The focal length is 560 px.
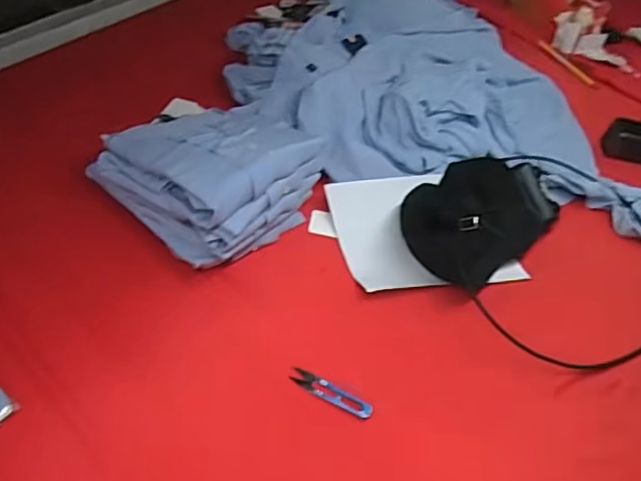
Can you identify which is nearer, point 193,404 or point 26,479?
point 26,479

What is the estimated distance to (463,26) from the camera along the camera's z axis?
1.198m

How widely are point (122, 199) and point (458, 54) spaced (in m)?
0.704

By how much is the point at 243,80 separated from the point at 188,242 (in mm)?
409

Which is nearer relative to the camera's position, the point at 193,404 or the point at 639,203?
the point at 193,404

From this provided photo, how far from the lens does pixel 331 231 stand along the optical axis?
845 millimetres

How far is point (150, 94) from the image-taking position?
126.6 centimetres

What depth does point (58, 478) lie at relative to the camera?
20.84 inches

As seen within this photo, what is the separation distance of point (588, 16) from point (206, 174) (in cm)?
97.2

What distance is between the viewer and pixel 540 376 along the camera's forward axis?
0.753 metres

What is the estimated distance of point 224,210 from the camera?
0.679 meters

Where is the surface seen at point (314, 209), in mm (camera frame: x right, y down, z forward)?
(-13, -45, 862)

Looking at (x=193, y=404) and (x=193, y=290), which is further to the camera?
(x=193, y=290)

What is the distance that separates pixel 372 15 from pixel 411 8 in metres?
0.084

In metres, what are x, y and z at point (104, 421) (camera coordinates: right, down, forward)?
(-0.239, 0.201, 0.576)

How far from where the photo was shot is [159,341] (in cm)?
65.8

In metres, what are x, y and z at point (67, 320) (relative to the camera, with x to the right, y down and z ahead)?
(-0.312, 0.098, 0.646)

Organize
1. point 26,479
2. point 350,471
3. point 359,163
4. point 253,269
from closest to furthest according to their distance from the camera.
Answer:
point 26,479, point 350,471, point 253,269, point 359,163

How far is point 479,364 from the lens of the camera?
0.752 m

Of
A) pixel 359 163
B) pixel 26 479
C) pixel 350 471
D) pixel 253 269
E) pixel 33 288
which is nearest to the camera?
pixel 26 479

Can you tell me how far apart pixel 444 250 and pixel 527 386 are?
0.201 metres

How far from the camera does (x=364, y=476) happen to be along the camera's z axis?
2.000ft

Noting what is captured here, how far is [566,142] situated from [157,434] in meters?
0.868
